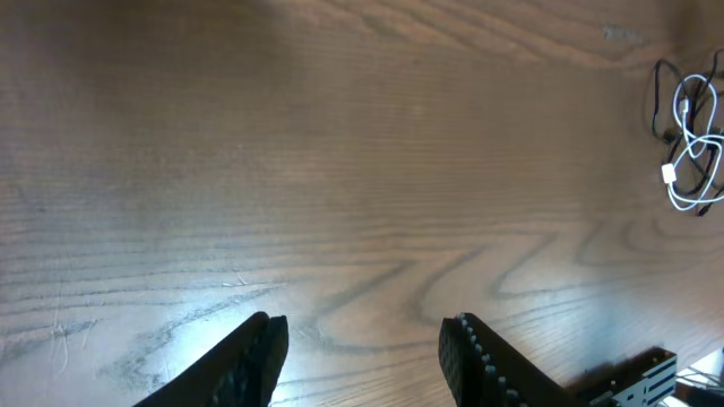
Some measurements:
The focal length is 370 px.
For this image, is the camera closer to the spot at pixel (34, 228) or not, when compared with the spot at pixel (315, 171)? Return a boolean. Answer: true
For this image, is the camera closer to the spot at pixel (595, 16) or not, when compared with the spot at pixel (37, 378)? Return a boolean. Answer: false
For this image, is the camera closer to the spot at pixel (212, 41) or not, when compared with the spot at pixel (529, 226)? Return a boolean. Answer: true
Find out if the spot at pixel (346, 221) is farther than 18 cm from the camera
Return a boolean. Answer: true
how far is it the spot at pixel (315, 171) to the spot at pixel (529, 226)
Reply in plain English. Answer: Straight line: 24.2 cm.
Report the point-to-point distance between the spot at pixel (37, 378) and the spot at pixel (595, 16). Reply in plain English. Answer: roughly 56.3 cm
